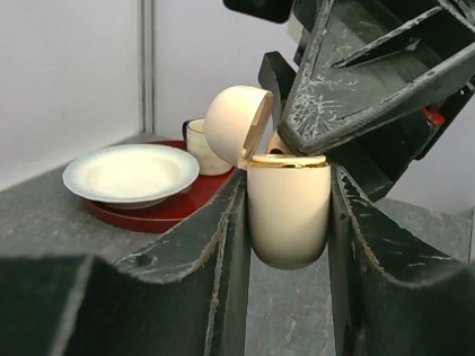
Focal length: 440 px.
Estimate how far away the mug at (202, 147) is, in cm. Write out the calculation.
True span ≈ 11.5 cm
Edge pixels: (186, 120), (218, 174)
Span in pixels = √((218 − 186)² + (174 − 120)²) = 63 px
Depth = focal length × true span ÷ span in pixels = 440 × 11.5 ÷ 63 = 80.3 cm
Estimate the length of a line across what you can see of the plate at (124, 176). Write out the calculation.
True span ≈ 20.1 cm
Edge pixels: (63, 176), (196, 176)
Span in pixels = 196 − 63 = 133 px
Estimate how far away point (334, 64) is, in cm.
14.7
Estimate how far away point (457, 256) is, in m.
0.654
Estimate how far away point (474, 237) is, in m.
0.700
